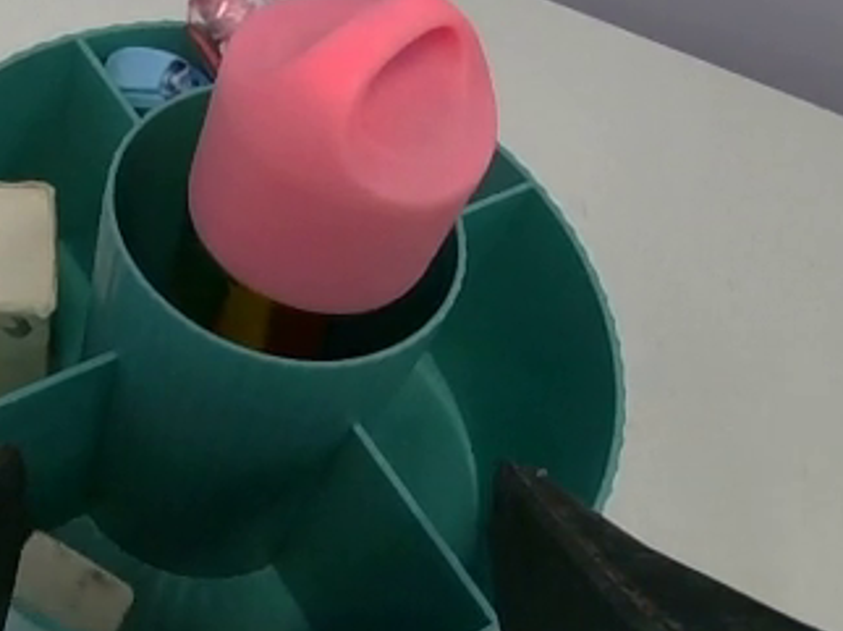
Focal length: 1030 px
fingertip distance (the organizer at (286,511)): 2.4 inches
